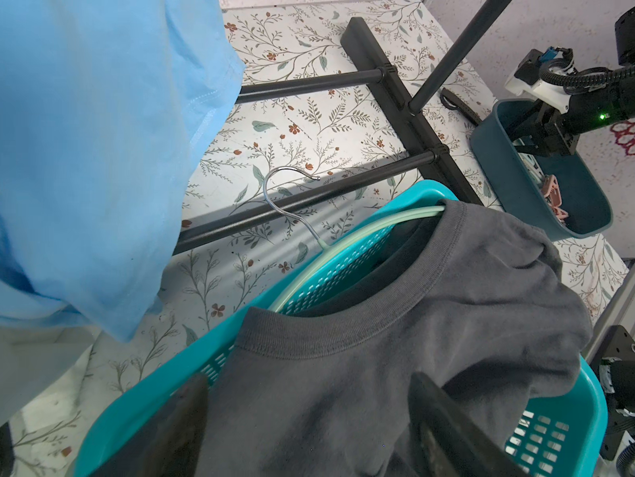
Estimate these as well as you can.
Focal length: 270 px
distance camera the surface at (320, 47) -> That's 0.445 m.
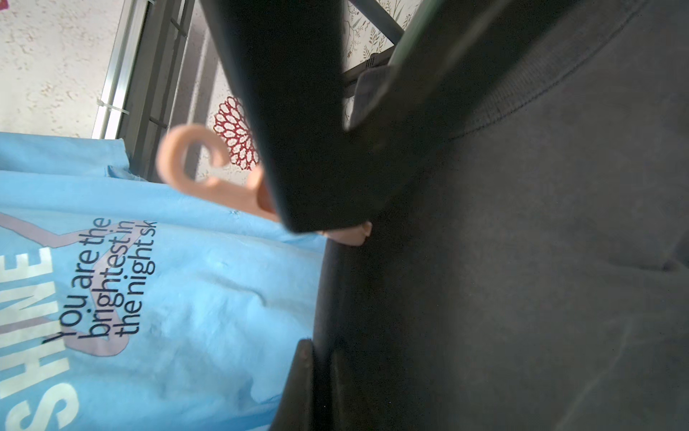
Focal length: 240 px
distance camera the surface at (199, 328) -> That's 0.237 m.
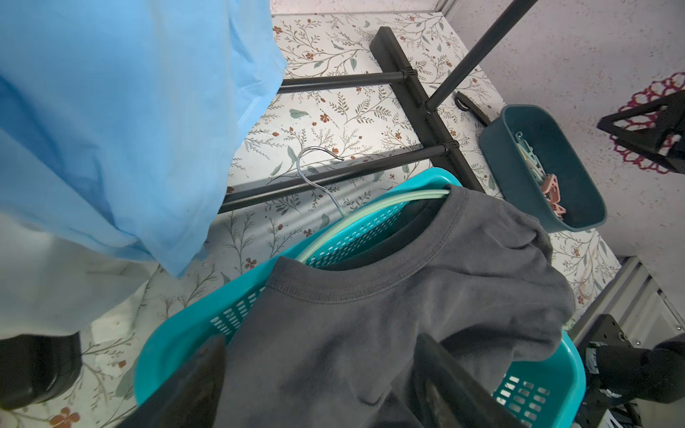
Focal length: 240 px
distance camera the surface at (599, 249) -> That's 0.489 m.
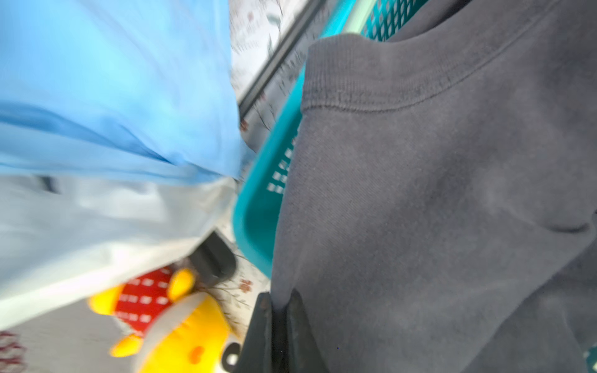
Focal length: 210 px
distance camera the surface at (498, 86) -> That's 0.092 m.
